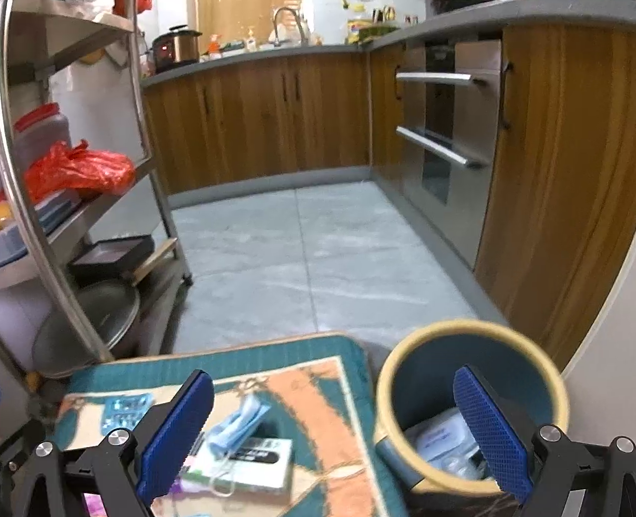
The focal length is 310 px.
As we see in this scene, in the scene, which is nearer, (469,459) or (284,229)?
(469,459)

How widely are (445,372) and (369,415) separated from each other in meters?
0.177

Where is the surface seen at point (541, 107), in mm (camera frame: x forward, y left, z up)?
(398, -394, 288)

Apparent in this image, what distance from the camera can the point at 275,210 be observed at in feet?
4.842

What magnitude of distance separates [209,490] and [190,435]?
27.4cm

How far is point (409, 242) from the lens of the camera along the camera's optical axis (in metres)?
1.133

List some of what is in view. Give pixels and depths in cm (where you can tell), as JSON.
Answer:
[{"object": "steel oven", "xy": [450, 126], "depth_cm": 75.3}, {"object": "steel shelf rack", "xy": [0, 89]}, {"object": "round bin", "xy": [426, 380], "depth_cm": 44.3}, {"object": "tiled floor", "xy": [315, 266], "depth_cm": 104.8}, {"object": "patterned mat", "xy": [330, 461], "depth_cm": 29.2}]

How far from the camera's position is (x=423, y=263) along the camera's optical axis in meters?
1.005

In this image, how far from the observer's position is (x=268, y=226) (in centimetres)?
133.5

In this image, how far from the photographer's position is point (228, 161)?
1570 millimetres

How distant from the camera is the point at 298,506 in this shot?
248 millimetres

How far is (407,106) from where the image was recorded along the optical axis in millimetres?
1021

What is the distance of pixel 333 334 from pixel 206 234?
1.058 meters

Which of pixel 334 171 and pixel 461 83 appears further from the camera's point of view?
pixel 334 171

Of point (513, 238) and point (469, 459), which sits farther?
point (513, 238)

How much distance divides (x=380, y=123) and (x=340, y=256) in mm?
741

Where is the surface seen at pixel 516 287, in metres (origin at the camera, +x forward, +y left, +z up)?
(0.570, -0.432, -0.055)

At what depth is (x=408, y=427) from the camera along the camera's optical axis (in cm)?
50.1
